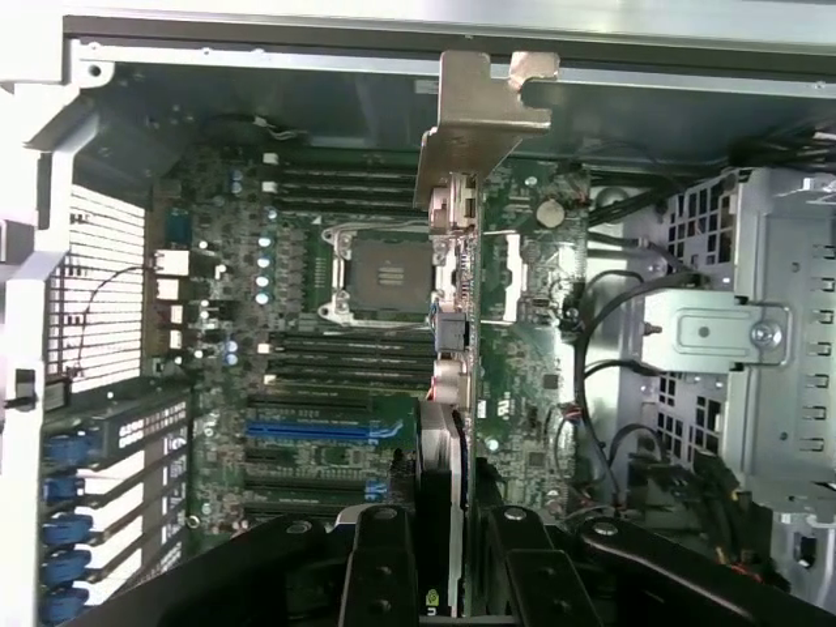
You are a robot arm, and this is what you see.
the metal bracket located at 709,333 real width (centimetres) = 4.7
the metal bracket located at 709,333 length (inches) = 3.0
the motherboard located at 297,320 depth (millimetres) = 377
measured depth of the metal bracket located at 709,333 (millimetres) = 299
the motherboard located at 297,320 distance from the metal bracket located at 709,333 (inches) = 10.7
